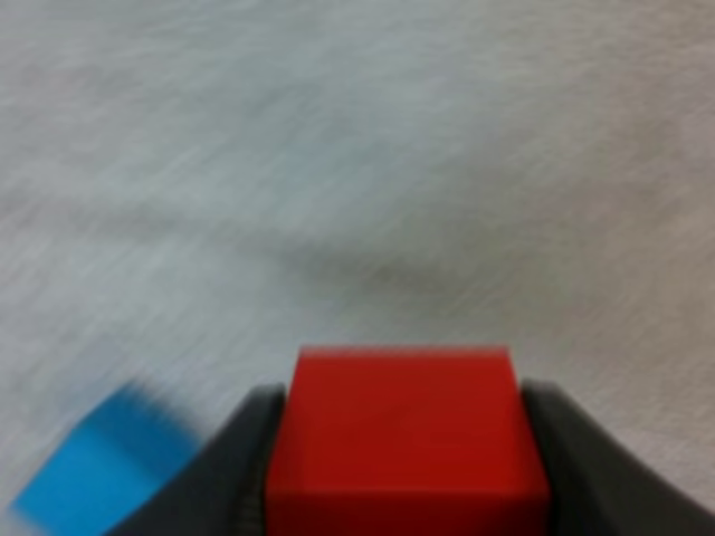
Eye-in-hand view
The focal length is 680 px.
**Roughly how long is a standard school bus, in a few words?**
About 11 to 14 metres

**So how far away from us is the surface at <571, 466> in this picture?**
It's roughly 94 millimetres from the lens.

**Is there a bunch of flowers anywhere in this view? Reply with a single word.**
No

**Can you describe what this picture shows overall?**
A blurry close-up looks down on a pale, greyish surface. A red block sits at the bottom of the view between dark gripper fingers, and a blue block is partly visible in the lower left corner.

